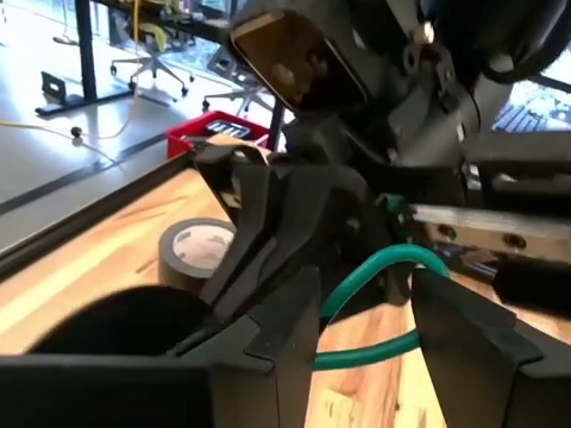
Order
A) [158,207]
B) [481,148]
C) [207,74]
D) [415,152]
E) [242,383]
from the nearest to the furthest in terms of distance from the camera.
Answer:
[242,383] → [481,148] → [415,152] → [158,207] → [207,74]

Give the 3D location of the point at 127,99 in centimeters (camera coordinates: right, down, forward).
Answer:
(-128.7, -94.7, 330.7)

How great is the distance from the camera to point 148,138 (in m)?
2.819

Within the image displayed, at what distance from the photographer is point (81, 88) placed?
316.9cm

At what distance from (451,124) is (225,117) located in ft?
9.329

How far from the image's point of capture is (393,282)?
131 millimetres

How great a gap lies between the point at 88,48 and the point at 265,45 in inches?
129.36

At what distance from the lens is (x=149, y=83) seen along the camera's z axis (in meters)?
3.616

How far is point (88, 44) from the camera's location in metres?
2.872

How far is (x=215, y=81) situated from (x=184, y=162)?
9.846ft

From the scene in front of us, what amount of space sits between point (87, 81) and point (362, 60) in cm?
342.7

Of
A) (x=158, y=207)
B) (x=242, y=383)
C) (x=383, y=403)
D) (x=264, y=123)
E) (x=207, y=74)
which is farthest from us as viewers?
(x=207, y=74)

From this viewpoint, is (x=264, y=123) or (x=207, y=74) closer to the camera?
(x=264, y=123)

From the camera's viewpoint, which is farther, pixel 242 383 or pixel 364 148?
pixel 364 148

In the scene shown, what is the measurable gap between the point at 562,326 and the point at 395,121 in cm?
61.7

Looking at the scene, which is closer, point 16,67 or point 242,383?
point 242,383

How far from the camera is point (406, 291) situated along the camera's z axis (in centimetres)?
13.6

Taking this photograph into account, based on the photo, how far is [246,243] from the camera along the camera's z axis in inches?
5.59

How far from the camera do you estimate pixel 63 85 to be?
3016 mm

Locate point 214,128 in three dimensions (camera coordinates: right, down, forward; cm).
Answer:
(-47.8, -58.6, 271.7)

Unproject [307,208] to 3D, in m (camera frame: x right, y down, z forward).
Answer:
(0.008, -0.002, 0.127)

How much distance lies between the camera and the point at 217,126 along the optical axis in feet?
9.059

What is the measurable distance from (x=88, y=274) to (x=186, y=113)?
3039mm
